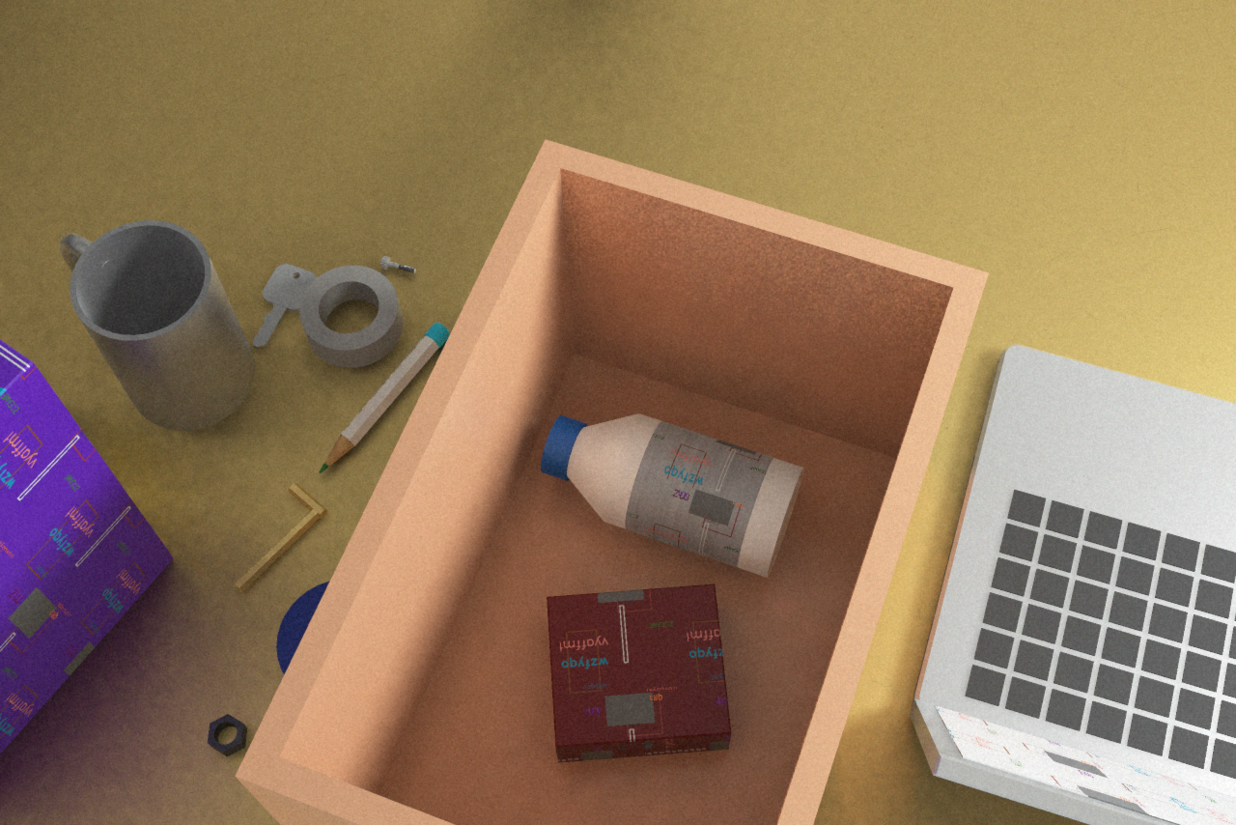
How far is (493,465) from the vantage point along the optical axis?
0.743 meters

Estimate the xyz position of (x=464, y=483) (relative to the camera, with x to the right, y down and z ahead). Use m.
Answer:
(-0.068, 0.032, 0.702)

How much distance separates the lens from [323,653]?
0.590m

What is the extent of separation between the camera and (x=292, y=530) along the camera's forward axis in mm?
790

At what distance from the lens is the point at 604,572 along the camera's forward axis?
78.1 cm

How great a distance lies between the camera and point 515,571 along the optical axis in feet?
2.564

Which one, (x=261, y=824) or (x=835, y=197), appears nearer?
(x=261, y=824)

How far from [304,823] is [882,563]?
24.4 centimetres

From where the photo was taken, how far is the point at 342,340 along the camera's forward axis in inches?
32.44

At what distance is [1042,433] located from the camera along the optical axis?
2.630 ft

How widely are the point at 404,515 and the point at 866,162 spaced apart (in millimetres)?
393

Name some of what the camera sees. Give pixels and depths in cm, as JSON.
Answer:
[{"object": "nut", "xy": [222, 725], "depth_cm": 74.6}, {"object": "pencil", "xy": [387, 392], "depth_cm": 82.0}]

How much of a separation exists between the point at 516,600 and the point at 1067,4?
49.2 centimetres

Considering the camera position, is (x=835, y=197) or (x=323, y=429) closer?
(x=323, y=429)

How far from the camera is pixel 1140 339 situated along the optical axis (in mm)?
839

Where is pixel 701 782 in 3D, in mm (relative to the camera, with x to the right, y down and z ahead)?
(39, 172, 733)

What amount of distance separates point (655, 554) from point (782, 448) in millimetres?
88

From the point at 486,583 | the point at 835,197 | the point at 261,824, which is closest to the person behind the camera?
the point at 261,824
